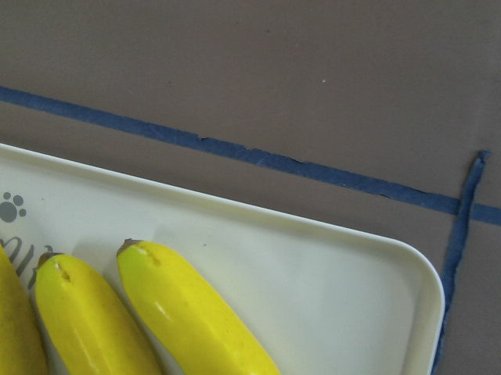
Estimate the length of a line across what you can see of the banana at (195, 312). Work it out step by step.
Real size: about 3.9 cm
Opposite edges: (160, 341), (218, 294)
Apparent size = sqrt((218 - 160)^2 + (341 - 294)^2) = 75 px
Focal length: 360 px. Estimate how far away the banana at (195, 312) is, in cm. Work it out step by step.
Distance from the camera = focal length * real size / apparent size = 360 * 3.9 / 75 = 18.7 cm
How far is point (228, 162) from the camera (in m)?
0.23
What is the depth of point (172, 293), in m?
0.19
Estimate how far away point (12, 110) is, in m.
0.24
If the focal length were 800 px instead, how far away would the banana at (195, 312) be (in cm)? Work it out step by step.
Distance from the camera = focal length * real size / apparent size = 800 * 3.9 / 75 = 41.6 cm
